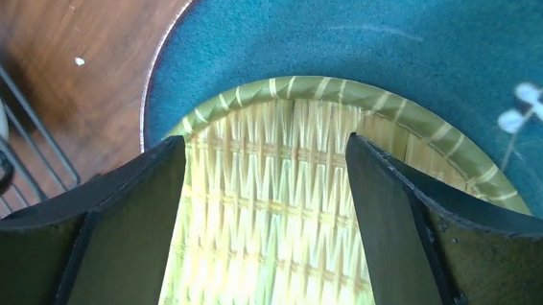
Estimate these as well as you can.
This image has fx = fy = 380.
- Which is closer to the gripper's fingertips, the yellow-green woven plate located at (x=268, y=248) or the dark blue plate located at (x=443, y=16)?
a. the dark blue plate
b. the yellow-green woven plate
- b
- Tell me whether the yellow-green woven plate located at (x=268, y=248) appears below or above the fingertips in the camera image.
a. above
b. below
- b
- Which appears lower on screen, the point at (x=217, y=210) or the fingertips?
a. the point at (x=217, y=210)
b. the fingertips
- a
